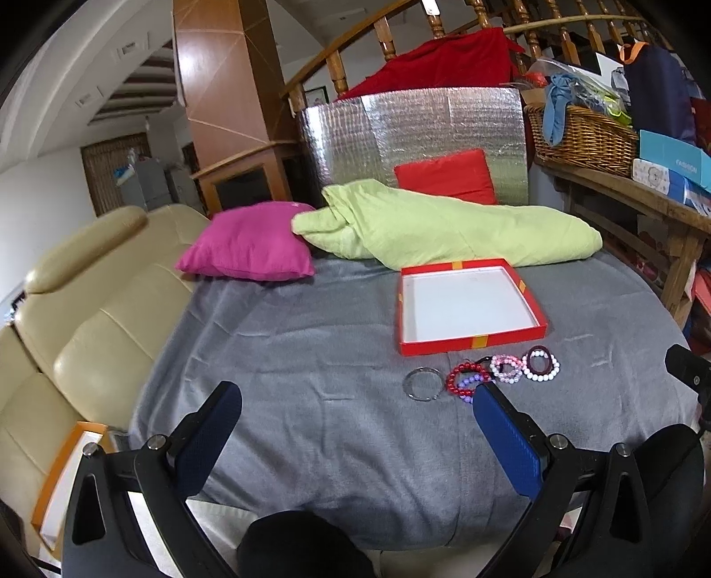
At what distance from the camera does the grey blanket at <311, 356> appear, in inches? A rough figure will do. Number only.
20

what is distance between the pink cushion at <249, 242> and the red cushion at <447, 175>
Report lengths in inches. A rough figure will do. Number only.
33

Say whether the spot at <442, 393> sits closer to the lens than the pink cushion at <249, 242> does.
yes

